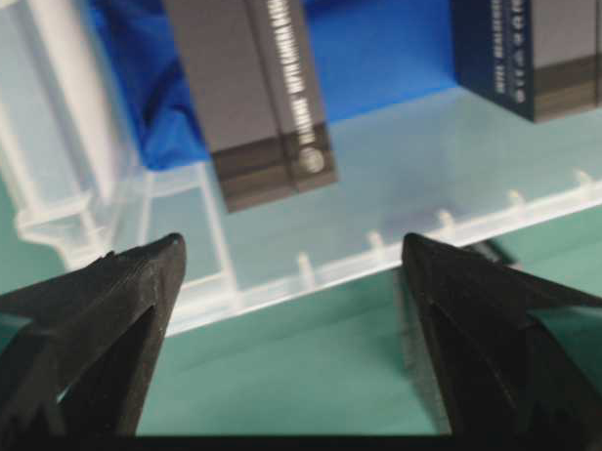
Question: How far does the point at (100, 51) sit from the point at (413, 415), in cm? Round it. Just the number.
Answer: 37

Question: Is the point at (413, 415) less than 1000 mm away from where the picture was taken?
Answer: yes

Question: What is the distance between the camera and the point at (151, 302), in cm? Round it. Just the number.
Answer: 14

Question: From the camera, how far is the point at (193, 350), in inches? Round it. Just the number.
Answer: 17

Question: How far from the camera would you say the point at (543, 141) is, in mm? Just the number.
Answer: 299

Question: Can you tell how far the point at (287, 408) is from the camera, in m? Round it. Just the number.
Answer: 0.48

